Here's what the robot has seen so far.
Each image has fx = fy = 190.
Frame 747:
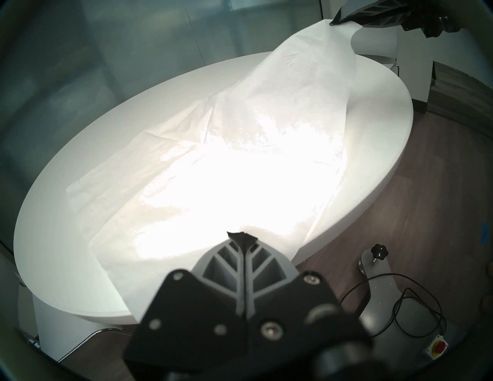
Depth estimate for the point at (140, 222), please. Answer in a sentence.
The point at (140, 222) sits about 0.158 meters away.

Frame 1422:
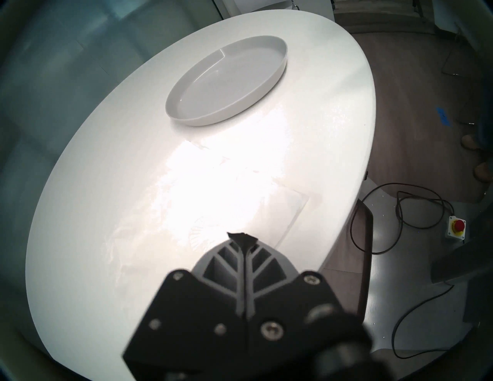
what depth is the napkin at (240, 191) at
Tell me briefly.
About 0.157 meters from the camera.

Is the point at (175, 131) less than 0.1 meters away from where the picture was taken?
no

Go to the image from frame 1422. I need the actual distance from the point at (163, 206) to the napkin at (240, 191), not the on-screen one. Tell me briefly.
0.085 meters

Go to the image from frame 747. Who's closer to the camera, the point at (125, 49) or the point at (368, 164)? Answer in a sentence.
It looks like the point at (368, 164) is nearer.

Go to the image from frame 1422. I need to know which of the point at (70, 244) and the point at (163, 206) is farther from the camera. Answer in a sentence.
The point at (70, 244) is more distant.

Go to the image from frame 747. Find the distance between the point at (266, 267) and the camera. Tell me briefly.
Roughly 0.090 meters.

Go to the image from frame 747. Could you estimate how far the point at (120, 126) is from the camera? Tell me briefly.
0.415 meters.

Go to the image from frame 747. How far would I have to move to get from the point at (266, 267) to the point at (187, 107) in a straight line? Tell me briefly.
Straight line: 0.355 meters.

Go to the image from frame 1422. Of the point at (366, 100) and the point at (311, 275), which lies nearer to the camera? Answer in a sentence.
Pretty sure it's the point at (311, 275).

